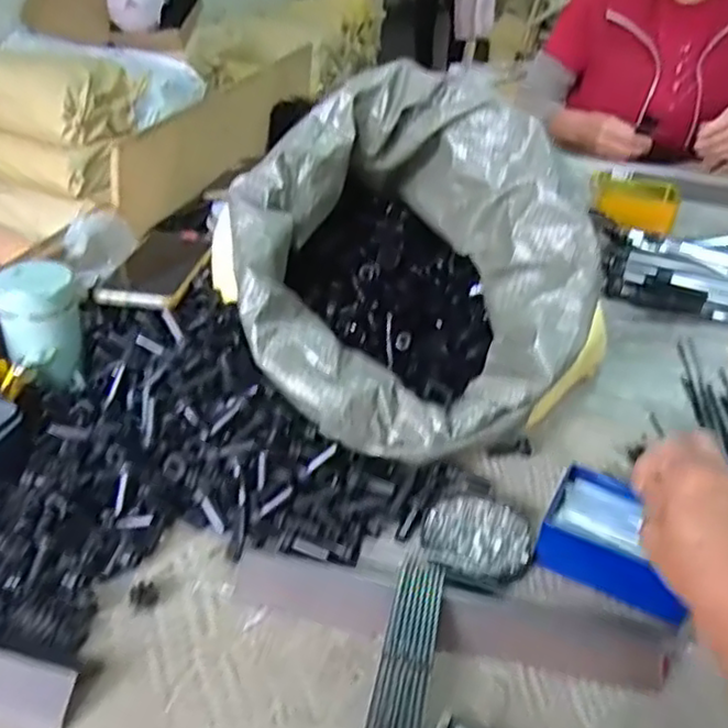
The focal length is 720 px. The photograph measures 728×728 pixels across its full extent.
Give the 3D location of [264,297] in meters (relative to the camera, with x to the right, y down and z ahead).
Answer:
(-0.080, -0.053, 0.574)

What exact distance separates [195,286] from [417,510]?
31.5 centimetres

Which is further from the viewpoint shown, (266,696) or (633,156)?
(633,156)

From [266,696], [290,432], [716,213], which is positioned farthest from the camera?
[716,213]

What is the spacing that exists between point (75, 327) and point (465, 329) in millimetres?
372

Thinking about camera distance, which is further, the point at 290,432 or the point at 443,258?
the point at 443,258

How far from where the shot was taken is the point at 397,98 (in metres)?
0.65

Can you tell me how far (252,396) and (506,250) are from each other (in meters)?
0.26

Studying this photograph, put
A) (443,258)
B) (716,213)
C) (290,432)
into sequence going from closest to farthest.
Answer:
1. (290,432)
2. (443,258)
3. (716,213)

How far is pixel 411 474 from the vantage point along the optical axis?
23.16 inches

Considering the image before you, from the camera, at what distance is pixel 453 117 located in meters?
0.64

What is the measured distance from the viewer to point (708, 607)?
36.4 centimetres

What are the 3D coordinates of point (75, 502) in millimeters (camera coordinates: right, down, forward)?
(-213, 102, 530)

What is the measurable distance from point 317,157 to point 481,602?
0.40m

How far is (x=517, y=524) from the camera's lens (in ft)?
1.86

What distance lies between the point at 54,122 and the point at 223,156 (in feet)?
4.99

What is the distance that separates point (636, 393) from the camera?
2.440ft

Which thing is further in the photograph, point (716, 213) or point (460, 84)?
point (716, 213)

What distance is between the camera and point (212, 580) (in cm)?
51.0

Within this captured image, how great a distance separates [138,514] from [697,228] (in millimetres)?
995

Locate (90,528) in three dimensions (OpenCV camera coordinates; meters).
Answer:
(-0.199, 0.120, 0.522)

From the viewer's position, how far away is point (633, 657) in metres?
0.48

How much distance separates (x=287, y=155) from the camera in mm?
637
